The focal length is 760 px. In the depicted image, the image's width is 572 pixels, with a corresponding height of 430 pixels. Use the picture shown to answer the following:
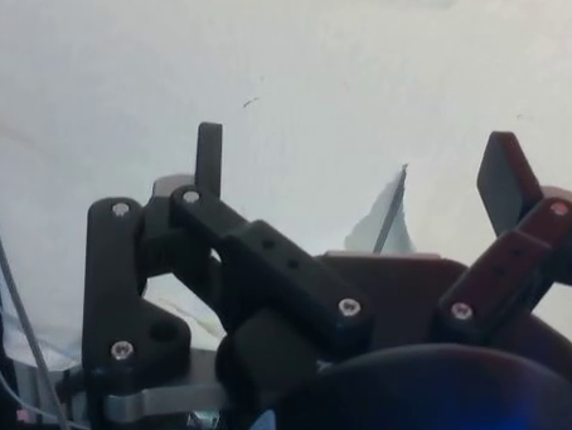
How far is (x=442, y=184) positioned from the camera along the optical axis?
71.1 centimetres

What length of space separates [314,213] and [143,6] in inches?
10.15

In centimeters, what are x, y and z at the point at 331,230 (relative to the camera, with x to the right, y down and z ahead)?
(4.5, 1.5, 74.3)

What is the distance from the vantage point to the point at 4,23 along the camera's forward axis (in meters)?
0.574

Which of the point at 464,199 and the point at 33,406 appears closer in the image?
the point at 464,199

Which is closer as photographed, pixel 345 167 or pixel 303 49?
pixel 303 49

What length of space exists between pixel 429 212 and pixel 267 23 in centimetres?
25.4

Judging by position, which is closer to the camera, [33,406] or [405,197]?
[405,197]

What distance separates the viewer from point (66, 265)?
775mm

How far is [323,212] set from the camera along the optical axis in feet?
2.394

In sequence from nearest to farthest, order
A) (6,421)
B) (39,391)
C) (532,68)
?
1. (532,68)
2. (39,391)
3. (6,421)

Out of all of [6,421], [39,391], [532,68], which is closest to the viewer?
[532,68]

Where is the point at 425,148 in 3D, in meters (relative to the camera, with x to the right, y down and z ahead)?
(0.122, -0.058, 0.679)

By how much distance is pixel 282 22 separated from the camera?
583 mm

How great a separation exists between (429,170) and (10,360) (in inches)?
21.80

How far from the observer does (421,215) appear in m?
0.732

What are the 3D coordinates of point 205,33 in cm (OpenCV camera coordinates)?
(-6.1, -13.7, 58.7)

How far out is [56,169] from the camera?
2.231 ft

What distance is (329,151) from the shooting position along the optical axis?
677mm

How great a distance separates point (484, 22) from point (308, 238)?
263 mm

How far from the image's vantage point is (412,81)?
628mm

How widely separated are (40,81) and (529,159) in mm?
423

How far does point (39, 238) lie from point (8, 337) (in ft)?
0.615
